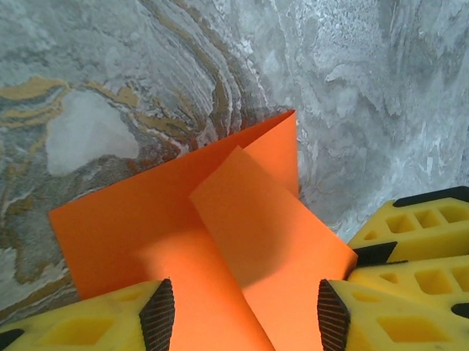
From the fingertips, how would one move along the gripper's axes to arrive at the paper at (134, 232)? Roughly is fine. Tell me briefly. Approximately 1 inch to the left, 1 inch up and 0 inches forward.
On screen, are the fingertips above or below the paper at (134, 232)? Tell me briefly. In the 2D image, the fingertips are below the paper at (134, 232).
